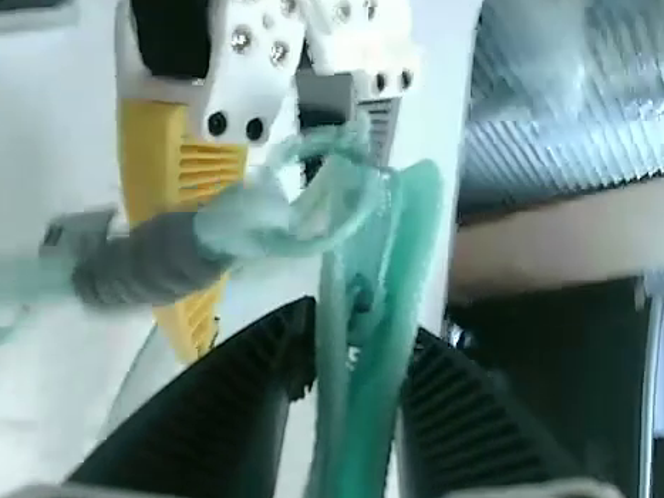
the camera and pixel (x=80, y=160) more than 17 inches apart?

No.

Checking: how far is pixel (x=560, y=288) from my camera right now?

Approx. 160.1 centimeters.

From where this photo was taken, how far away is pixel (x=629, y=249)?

Approx. 138.2 centimeters.

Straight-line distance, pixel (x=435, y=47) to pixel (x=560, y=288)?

Approx. 104.8 centimeters.

